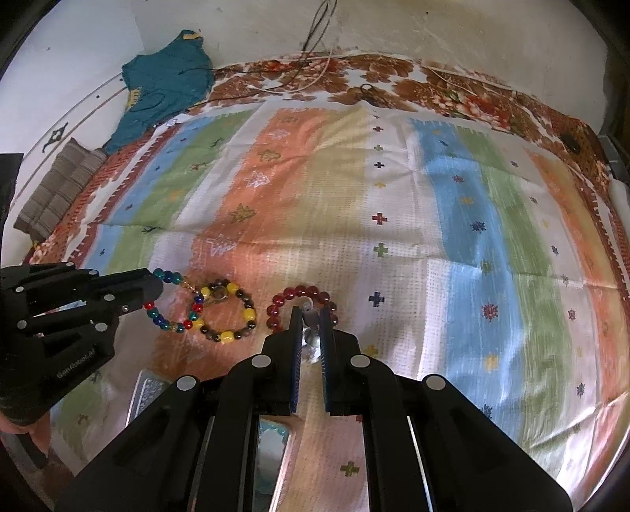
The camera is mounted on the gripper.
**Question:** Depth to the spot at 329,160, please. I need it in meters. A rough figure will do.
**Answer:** 0.37 meters

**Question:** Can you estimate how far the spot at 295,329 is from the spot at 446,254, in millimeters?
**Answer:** 231 millimeters

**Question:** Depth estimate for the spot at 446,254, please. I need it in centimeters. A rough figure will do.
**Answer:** 26 centimeters

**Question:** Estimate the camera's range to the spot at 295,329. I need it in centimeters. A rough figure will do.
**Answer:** 10 centimeters

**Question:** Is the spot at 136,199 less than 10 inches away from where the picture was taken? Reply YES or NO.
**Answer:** NO

